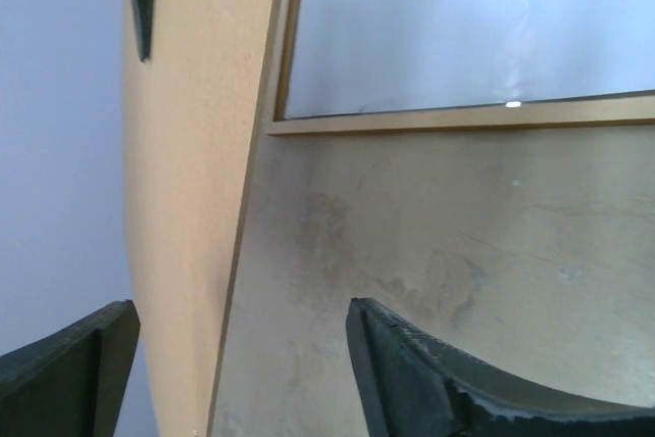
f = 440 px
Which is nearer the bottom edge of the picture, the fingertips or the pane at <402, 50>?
The fingertips.
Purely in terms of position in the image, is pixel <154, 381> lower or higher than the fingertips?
Lower.
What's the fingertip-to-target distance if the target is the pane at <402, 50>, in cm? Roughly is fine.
Around 41 centimetres.
